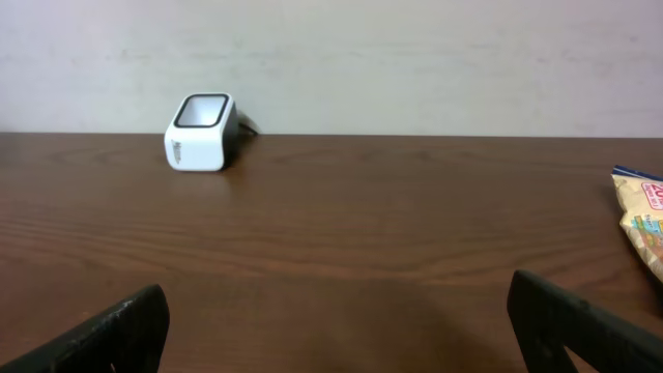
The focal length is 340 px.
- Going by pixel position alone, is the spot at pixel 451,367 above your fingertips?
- No.
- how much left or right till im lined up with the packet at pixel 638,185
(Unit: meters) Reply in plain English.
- The lateral offset of the packet at pixel 638,185 from the gripper fingertips is 0.347 m right.
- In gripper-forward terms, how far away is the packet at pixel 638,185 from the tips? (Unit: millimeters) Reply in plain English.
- The along-axis distance from the fingertips to the packet at pixel 638,185 works out to 271 mm.
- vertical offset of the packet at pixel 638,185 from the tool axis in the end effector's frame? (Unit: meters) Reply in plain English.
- For the arm to point straight at the packet at pixel 638,185, its up/down shift in the end effector's frame is 0.086 m down.
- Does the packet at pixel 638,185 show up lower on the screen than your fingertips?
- No.
